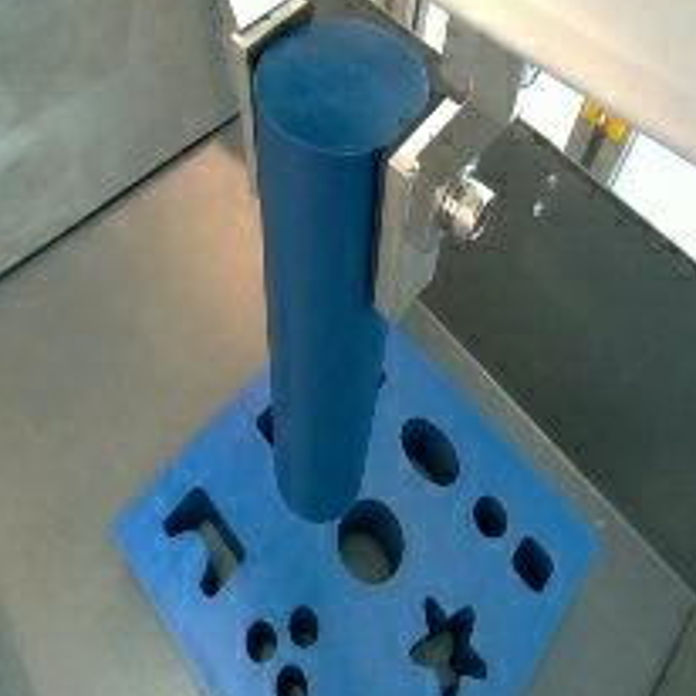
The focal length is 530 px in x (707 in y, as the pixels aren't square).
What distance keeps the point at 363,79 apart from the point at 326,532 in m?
0.261

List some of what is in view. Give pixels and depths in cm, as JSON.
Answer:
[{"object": "peg", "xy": [319, 309], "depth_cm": 14.0}]

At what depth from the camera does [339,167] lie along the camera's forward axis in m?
0.111

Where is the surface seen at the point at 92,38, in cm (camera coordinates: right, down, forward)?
(-23.4, -21.3, 46.0)

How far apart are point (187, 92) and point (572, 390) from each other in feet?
1.360

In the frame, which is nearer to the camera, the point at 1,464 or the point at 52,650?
the point at 52,650

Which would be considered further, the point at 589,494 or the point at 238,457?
the point at 589,494

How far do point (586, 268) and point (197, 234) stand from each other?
0.329m

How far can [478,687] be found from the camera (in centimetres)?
31.4

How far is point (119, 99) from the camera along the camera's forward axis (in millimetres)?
486

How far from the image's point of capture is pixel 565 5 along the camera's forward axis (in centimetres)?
7.5

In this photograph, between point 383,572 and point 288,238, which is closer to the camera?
point 288,238

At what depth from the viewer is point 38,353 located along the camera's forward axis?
422 mm

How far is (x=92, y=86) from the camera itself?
46.9 cm

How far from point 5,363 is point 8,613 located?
156 millimetres

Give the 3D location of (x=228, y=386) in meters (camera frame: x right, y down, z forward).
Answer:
(-0.099, 0.024, 0.428)

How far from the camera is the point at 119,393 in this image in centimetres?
41.5

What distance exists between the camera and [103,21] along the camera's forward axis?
46.1 cm
